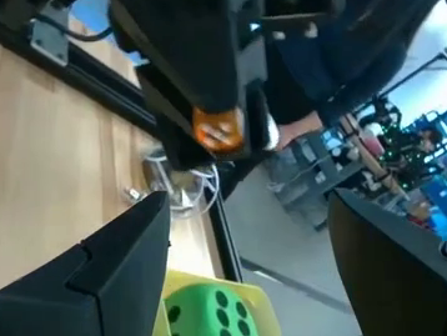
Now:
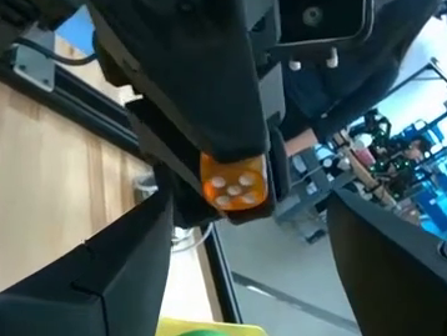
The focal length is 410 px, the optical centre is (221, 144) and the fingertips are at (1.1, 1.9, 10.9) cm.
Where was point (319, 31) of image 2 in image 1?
[297, 7]
